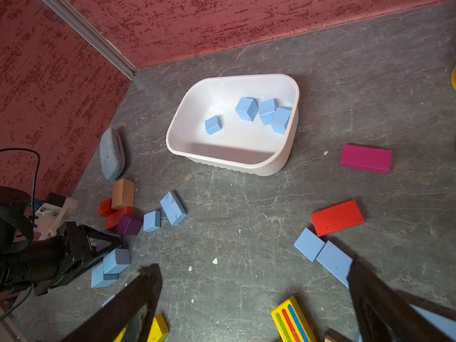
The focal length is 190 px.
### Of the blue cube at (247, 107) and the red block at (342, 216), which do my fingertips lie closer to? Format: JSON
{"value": "red block"}

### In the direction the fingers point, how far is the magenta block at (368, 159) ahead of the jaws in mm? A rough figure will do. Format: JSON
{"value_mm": 182}

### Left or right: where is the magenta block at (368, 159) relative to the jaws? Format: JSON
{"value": "right"}

